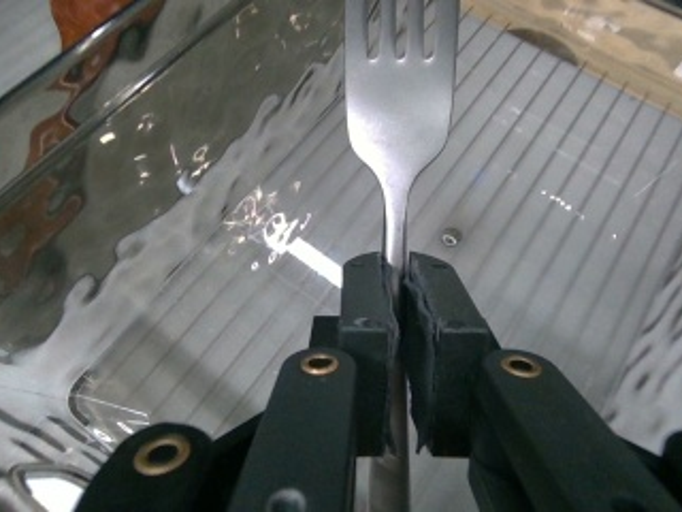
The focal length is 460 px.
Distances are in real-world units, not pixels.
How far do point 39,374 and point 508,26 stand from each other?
245mm

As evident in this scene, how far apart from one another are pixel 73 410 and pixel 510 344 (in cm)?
14.8

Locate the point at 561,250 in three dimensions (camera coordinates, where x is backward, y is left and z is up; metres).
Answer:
(-0.176, -0.084, 0.002)

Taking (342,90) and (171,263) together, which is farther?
(342,90)

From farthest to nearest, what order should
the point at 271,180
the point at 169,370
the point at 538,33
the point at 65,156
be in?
the point at 538,33
the point at 271,180
the point at 169,370
the point at 65,156

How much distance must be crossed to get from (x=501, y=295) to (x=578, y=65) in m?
0.12

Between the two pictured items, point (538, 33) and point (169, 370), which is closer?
point (169, 370)

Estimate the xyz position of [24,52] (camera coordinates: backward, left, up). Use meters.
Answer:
(-0.213, 0.146, 0.094)

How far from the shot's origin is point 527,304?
0.17 m

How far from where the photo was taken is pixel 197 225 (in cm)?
16.3

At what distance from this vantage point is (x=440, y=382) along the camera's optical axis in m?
0.07

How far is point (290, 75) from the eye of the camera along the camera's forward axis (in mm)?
164

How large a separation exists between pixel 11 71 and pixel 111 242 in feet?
0.45

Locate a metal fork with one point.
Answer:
(401, 97)

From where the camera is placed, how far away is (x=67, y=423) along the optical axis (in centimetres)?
14.9

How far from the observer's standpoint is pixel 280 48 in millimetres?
151

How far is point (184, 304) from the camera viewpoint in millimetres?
164

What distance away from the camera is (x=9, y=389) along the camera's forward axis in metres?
0.15
